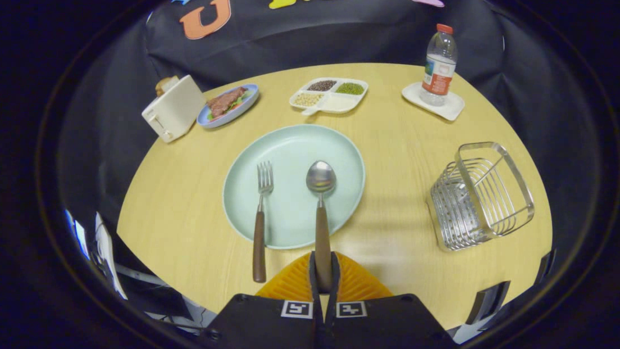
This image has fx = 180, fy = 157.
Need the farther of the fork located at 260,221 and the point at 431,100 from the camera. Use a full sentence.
Between the fork located at 260,221 and the point at 431,100, the object deeper in the scene is the point at 431,100.
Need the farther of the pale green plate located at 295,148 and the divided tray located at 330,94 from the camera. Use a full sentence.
Between the pale green plate located at 295,148 and the divided tray located at 330,94, the object deeper in the scene is the divided tray.
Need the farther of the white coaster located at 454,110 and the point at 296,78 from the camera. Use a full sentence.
Between the white coaster located at 454,110 and the point at 296,78, the object deeper in the scene is the point at 296,78.
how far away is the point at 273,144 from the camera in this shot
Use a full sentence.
The estimated depth of the point at 273,144 from the camera is 11.8 inches.
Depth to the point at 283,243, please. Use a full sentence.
The z-distance from the camera to the point at 283,243 is 7.5 inches.
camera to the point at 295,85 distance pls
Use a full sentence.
Along the camera's viewing axis, the point at 295,85 is 18.4 inches out.
